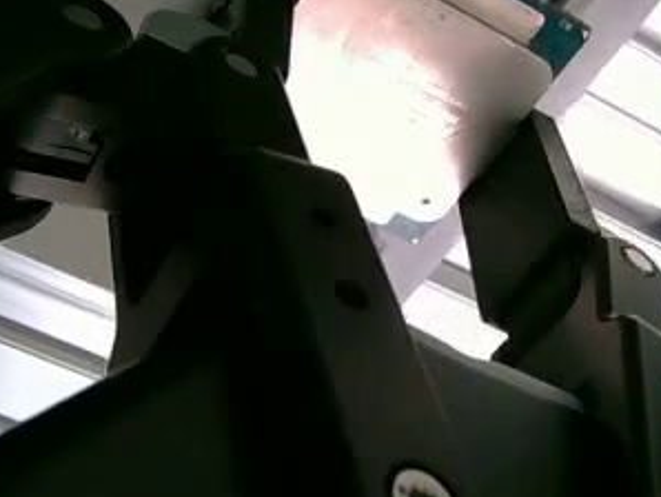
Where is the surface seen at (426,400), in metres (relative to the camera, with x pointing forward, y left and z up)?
(0.077, -0.008, -0.013)

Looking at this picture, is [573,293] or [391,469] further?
[573,293]

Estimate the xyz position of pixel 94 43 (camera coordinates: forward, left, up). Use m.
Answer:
(0.105, 0.029, 0.025)

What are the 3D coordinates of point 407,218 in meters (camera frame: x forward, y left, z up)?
(0.164, -0.014, 0.006)

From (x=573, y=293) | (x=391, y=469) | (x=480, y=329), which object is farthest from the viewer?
(x=480, y=329)

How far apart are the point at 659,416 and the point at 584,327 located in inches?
0.97

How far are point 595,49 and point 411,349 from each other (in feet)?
0.383

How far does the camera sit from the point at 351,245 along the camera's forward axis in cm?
8.9

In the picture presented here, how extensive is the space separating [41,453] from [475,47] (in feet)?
0.322

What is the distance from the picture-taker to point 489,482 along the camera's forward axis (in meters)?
0.081

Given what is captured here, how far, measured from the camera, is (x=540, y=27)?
0.465 ft

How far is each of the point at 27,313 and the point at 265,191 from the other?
0.571 feet

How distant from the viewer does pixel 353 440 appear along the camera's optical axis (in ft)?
0.224

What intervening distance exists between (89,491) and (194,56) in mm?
63

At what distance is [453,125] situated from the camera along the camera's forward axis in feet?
0.488

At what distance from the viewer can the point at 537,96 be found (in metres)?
0.145

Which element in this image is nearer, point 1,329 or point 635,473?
point 635,473

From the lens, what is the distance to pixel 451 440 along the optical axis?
0.074 metres

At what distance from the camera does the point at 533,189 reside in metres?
0.142

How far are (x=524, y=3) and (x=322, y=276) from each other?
0.257 feet

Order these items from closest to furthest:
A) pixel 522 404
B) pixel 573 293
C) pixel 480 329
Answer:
1. pixel 522 404
2. pixel 573 293
3. pixel 480 329

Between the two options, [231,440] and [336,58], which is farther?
[336,58]

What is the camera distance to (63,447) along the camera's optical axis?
0.219 ft
